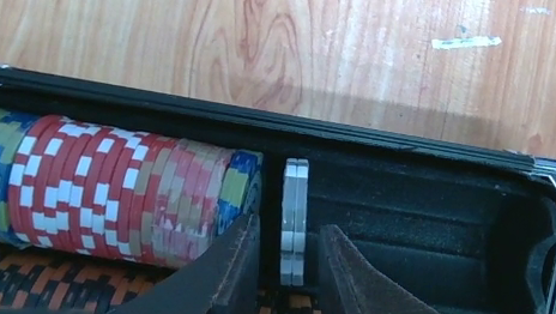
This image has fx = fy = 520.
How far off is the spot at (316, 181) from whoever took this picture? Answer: ~174mm
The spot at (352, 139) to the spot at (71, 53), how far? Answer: ~106mm
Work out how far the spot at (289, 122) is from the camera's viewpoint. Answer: ~156mm
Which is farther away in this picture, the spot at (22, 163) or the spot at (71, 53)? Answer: the spot at (71, 53)
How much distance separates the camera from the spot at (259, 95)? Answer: ~190mm
